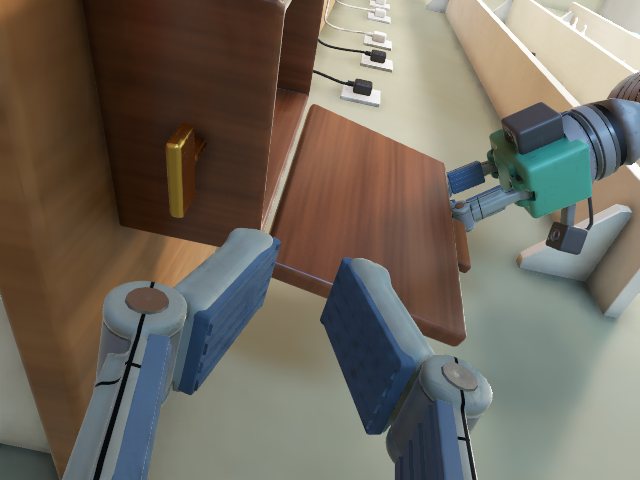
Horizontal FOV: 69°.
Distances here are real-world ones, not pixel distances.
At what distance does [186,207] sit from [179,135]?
0.033 m

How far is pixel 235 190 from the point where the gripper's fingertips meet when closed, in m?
0.110

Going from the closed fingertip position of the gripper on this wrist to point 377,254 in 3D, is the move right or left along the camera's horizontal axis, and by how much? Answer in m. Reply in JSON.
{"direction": "right", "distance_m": 0.041}

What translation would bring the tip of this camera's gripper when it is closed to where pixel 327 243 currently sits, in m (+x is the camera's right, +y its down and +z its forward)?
(0.010, -0.014, 0.154)

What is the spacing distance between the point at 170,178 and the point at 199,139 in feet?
0.099

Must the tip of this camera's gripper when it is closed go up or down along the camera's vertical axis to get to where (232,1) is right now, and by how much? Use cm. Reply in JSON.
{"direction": "up", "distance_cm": 10.0}

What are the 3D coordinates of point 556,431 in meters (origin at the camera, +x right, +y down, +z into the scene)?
(0.210, 0.170, 0.416)

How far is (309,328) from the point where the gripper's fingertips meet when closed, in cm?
34.1

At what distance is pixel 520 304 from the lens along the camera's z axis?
1.796 feet

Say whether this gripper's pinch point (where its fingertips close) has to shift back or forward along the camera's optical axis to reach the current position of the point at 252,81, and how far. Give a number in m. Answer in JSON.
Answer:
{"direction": "forward", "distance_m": 0.059}

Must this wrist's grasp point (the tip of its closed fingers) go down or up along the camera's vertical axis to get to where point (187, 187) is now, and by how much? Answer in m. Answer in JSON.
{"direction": "up", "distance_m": 0.037}

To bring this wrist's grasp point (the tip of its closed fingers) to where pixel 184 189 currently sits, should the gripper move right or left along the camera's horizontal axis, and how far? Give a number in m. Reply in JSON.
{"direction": "left", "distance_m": 0.049}

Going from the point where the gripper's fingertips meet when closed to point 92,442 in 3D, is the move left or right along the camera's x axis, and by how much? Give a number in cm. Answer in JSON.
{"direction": "left", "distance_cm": 2.7}

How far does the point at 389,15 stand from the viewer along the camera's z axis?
5.814 ft

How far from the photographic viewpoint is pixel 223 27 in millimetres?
172

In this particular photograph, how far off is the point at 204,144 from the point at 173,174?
0.030 metres

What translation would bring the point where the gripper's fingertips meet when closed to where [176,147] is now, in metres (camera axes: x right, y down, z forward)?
(-0.047, -0.049, 0.045)

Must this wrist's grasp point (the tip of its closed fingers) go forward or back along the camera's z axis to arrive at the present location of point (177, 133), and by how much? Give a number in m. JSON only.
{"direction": "forward", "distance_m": 0.050}

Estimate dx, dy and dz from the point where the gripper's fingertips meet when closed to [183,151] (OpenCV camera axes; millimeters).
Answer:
(-46, -49, 50)

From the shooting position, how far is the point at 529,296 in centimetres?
56.2
